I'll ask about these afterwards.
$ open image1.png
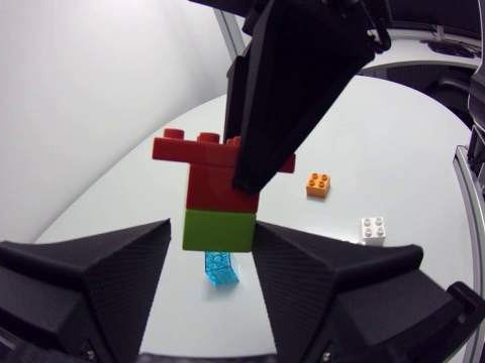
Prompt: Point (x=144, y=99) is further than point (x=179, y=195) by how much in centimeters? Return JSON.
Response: {"result_cm": 29.2}

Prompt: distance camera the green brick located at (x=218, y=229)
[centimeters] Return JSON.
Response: {"result_cm": 9.8}

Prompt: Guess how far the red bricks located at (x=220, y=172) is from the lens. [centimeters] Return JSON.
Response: {"result_cm": 9.5}

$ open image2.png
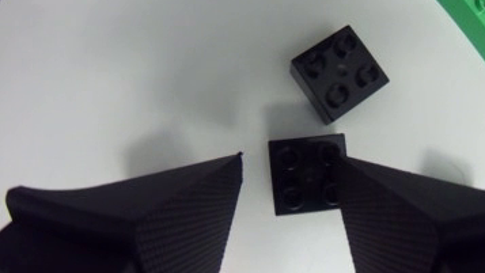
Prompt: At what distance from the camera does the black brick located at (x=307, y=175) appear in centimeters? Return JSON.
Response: {"result_cm": 12.1}

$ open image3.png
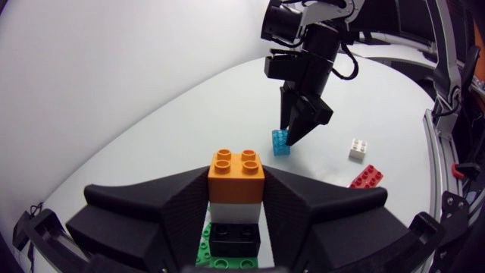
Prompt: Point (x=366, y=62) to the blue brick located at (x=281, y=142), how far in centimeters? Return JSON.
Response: {"result_cm": 73.0}

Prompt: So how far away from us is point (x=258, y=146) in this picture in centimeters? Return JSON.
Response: {"result_cm": 35.8}

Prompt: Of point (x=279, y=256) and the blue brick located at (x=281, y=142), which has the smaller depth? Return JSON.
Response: {"result": "point (x=279, y=256)"}

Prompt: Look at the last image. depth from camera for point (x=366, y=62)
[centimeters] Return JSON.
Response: {"result_cm": 62.1}

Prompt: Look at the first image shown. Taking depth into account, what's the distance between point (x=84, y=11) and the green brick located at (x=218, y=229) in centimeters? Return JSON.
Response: {"result_cm": 80.8}

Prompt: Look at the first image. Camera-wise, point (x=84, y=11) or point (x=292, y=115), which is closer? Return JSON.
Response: {"result": "point (x=292, y=115)"}

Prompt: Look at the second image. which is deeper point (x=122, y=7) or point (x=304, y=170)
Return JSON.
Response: {"result": "point (x=122, y=7)"}

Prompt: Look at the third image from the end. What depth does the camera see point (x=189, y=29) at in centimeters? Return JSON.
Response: {"result_cm": 85.3}

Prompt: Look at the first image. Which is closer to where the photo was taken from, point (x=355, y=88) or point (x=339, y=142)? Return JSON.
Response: {"result": "point (x=339, y=142)"}

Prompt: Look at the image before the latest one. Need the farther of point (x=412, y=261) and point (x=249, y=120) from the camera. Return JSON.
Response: {"result": "point (x=249, y=120)"}

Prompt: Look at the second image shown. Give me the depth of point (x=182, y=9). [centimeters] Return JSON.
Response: {"result_cm": 15.3}

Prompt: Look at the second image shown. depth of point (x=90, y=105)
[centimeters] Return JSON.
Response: {"result_cm": 15.7}

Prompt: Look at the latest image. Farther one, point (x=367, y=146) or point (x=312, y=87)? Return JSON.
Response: {"result": "point (x=367, y=146)"}

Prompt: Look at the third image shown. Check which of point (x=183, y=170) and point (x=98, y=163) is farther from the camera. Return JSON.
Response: {"result": "point (x=98, y=163)"}

